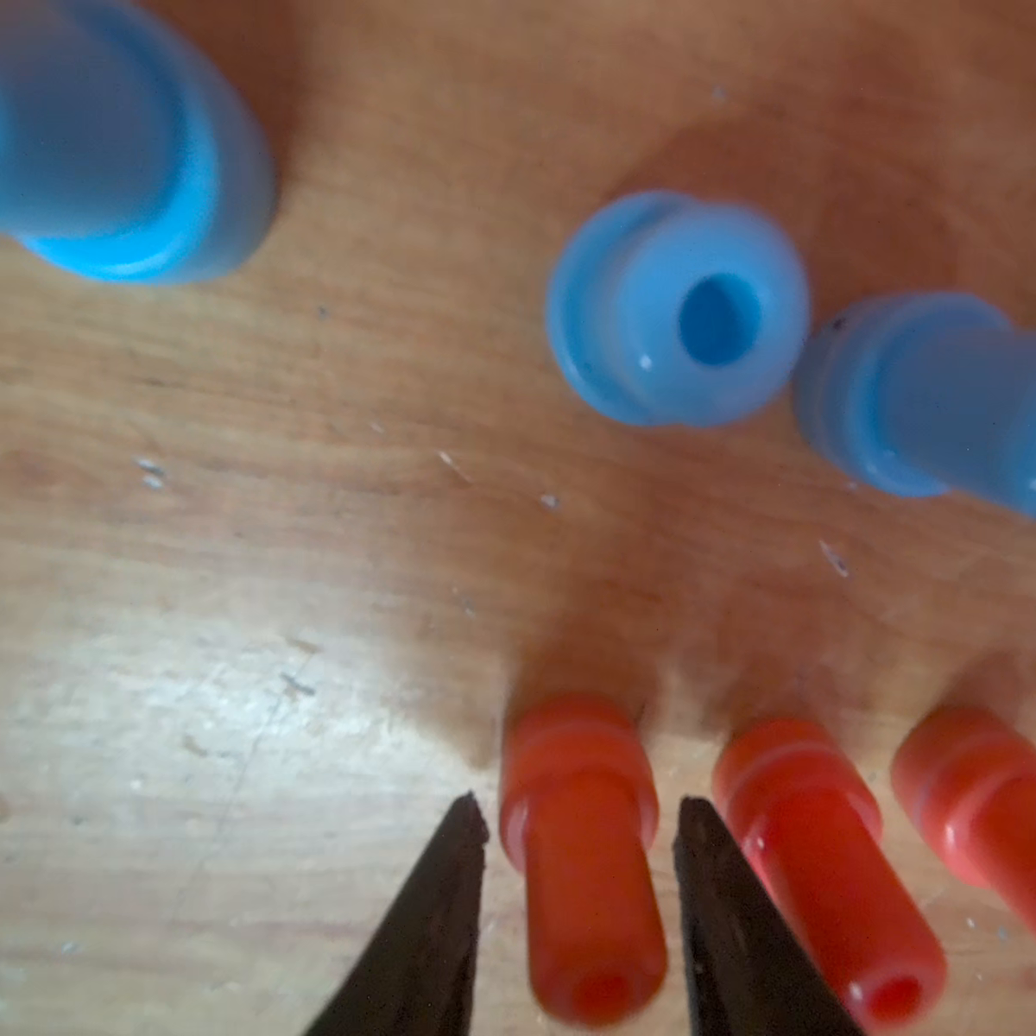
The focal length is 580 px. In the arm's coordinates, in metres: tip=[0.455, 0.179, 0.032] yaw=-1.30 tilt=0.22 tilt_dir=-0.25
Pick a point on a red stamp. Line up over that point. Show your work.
Red stamp: pixel (592, 895)
Where the gripper would land: (587, 836)
Gap right in the picture ≈ -0.002 m
Gap up in the picture ≈ 0.009 m (measured parallel to the ground, though from here the point appears below the landing spot)
Picture right, in the arm's axes = (cos(yaw), sin(yaw)) = (cos(-1.30), sin(-1.30)) = (0.267, -0.964)
Picture up, in the arm's axes = (-sin(yaw), cos(yaw)) = (0.964, 0.267)
Move = gap right · picture right + gap up · picture up = -0.002 · (0.267, -0.964) + 0.009 · (0.964, 0.267) = (0.008, 0.004) m
Goal = tip + move = (0.455, 0.179) + (0.008, 0.004) = (0.463, 0.183) m
Length of the move = √(0.008² + 0.004²) = 0.009 m
Lined up before the move (within 0.02 m)? 0.009 < 0.02, so yes
